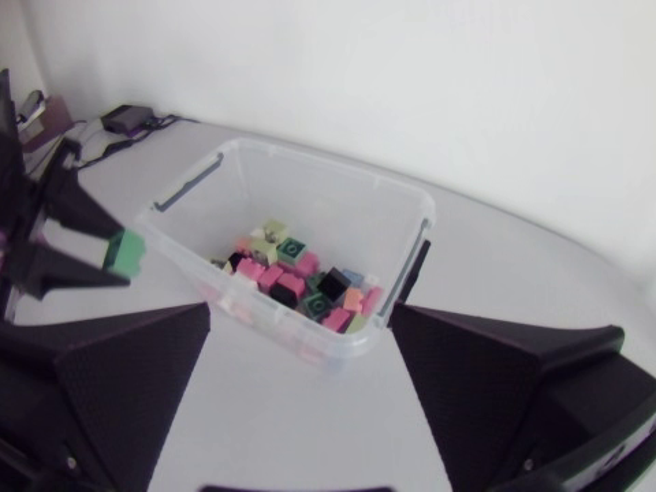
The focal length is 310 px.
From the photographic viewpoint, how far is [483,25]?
34.8 centimetres

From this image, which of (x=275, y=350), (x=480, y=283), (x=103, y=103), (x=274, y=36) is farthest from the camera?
(x=103, y=103)

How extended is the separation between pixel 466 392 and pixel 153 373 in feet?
0.28

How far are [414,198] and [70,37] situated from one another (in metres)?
1.71

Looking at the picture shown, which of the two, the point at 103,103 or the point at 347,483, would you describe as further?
the point at 103,103

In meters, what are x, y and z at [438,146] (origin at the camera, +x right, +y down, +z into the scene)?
(0.214, -0.187, 0.551)

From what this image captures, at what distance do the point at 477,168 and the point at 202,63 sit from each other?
71.4cm

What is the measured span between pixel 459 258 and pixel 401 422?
0.27 metres

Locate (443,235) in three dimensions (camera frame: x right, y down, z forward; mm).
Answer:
(198, -16, 508)

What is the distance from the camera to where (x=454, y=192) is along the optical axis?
1.942ft

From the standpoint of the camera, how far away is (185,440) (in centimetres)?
29.5

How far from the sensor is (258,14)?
50.7 cm

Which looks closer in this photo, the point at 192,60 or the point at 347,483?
the point at 347,483

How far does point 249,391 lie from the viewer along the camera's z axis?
1.131 feet

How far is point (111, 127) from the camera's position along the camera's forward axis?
2.784ft

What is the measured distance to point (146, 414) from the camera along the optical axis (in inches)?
2.54

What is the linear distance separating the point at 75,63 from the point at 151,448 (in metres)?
1.79

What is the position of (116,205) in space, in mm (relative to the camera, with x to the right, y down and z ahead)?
(-481, -88, 589)

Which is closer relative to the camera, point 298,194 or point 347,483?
point 347,483

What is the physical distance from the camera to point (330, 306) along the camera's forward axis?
39.7 centimetres

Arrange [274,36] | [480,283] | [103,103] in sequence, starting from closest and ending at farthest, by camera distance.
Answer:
[480,283], [274,36], [103,103]

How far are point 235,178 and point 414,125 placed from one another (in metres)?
0.35

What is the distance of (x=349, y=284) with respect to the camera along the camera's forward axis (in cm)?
39.4
